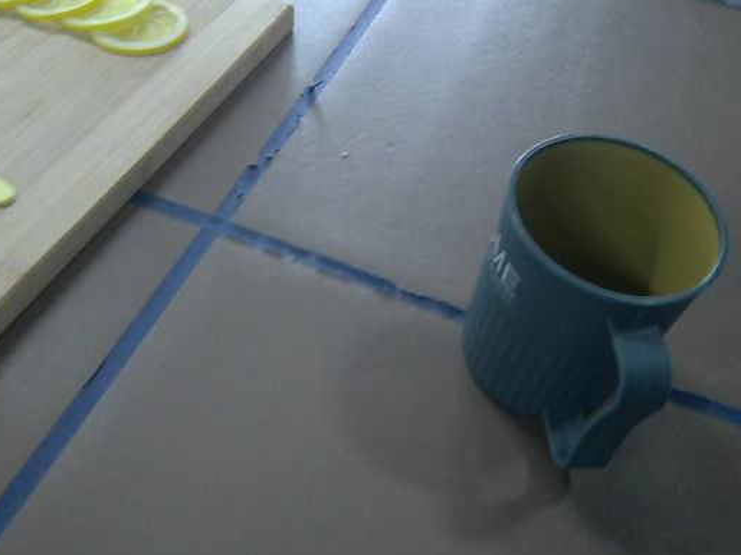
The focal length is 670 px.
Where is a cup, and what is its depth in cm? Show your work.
Position in the image: (610, 237)
Edges: (534, 417), (647, 148)
Apparent size = sqrt((647 - 534)^2 + (417 - 148)^2) = 292 px
True size ≈ 12.0 cm
Depth = focal length * true size / apparent size = 670 * 12.0 / 292 = 27.5 cm
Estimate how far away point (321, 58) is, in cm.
44.4
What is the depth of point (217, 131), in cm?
39.0
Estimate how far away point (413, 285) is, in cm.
33.5
